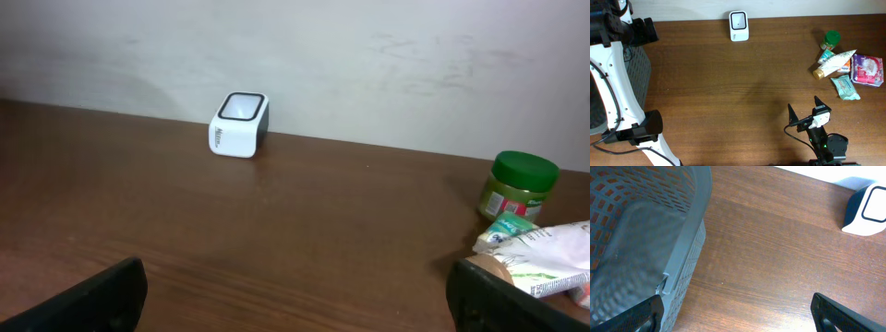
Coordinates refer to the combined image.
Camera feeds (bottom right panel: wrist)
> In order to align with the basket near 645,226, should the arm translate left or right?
Left.
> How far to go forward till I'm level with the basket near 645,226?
Approx. 32.9 cm.
